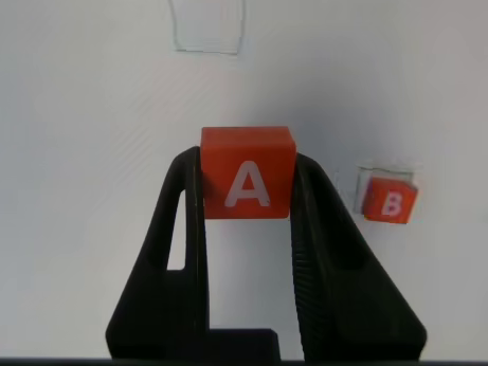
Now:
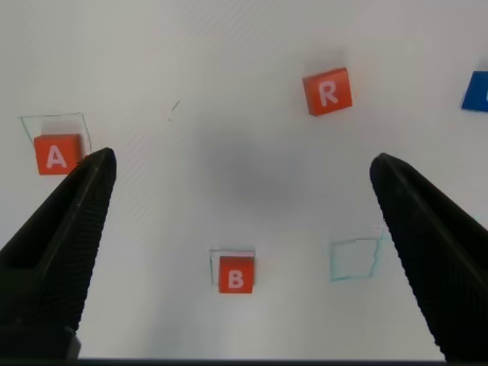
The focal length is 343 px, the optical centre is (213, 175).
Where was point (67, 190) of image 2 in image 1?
on the gripper
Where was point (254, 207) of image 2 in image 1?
[426, 118]
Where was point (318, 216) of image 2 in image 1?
out of view
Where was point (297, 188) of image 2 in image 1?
[485, 98]
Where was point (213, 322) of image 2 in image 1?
hidden
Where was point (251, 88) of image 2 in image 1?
out of view
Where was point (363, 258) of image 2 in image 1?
out of view
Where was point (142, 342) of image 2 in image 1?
[254, 276]
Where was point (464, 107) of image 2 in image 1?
out of view
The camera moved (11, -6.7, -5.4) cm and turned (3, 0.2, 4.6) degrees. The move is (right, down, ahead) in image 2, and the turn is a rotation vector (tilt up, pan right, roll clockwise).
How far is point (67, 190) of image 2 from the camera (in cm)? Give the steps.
Match in image 1: it moves with the camera, so can't triangulate
Estimated depth ≈ 9.8 cm
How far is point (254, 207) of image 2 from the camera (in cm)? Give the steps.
Match in image 1: (426, 118)
Lens distortion: small
With the camera's turn undone = (426, 118) rotated by (-3, -0.2, -4.6) degrees = (418, 120)
Shift in x = 418 - 254 = 164 px
Pixels from centre = 418 - 213 = 205 px
Depth = (focal length * move right - pixels from centre * move ahead) / shift = (343 * 11 - 205 * (-5.4)) / 164 = (3773 - (-1107)) / 164 = 4880 / 164 = 29.8 cm
